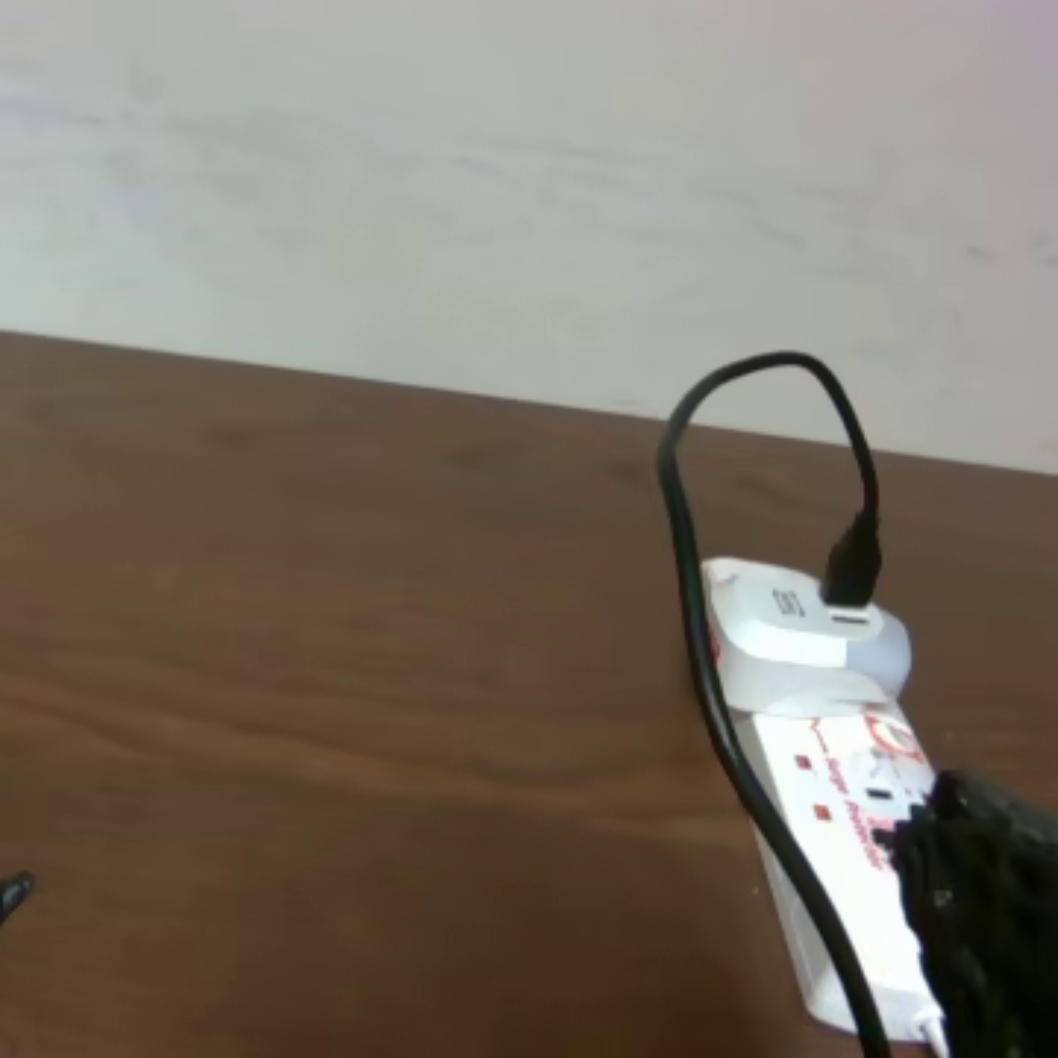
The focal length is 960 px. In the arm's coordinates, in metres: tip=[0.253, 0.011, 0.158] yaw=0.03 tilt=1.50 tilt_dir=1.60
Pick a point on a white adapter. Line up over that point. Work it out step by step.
White adapter: pixel (812, 659)
Spot straight below the gripper: below the image
Error right in the image ≈ 0.146 m
Error up in the image ≈ 0.204 m
Image right, in the arm's axes = (cos(yaw), sin(yaw)) = (cos(0.03), sin(0.03)) = (1.000, 0.030)
Image up, in the arm's axes = (-sin(yaw), cos(yaw)) = (-0.030, 1.000)
Move = error right * image right + error up * image up = 0.146 * (1.000, 0.030) + 0.204 * (-0.030, 1.000) = (0.140, 0.208) m
Goal = tip + move = (0.253, 0.011) + (0.140, 0.208) = (0.393, 0.219) m
Length of the move = sqrt(0.140^2 + 0.208^2) = 0.251 m
Lined up already (within 0.02 m)? 0.251 >= 0.02, so no
